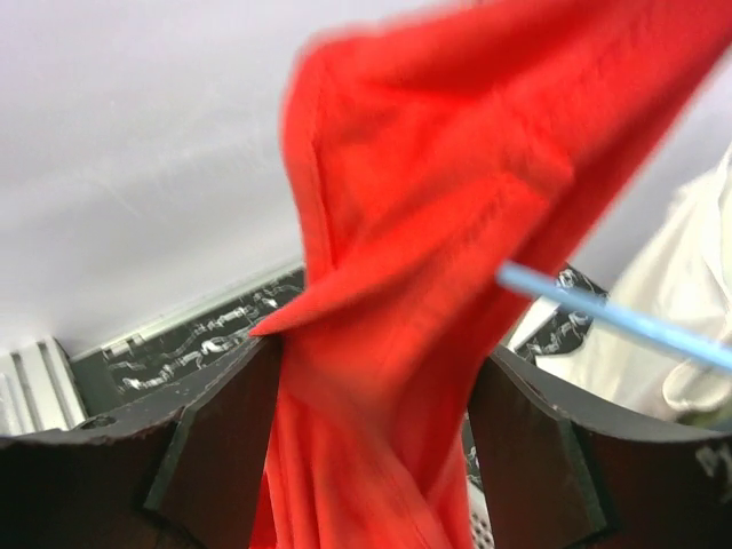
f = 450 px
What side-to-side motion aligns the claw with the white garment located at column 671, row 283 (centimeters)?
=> right by 28
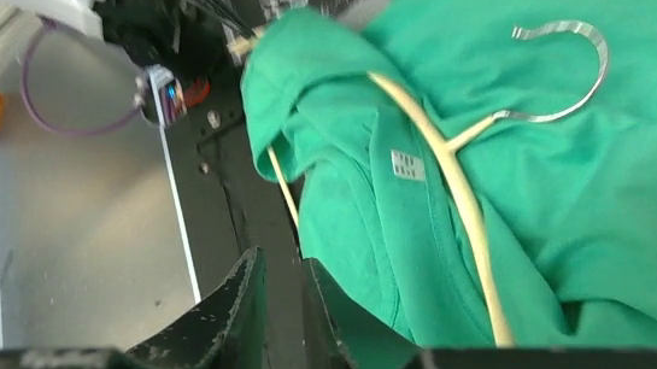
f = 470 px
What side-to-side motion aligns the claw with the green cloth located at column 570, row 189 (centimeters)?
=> right by 13
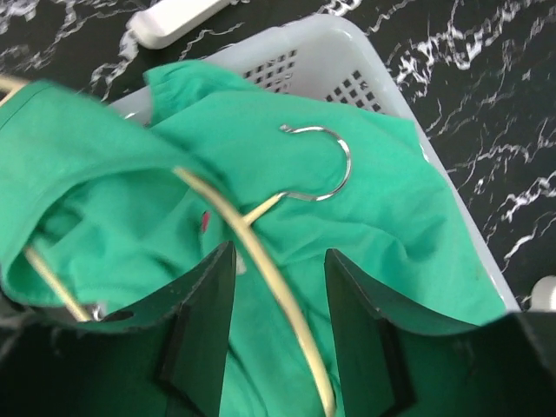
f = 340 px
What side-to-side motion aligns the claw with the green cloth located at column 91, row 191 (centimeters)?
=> left by 11
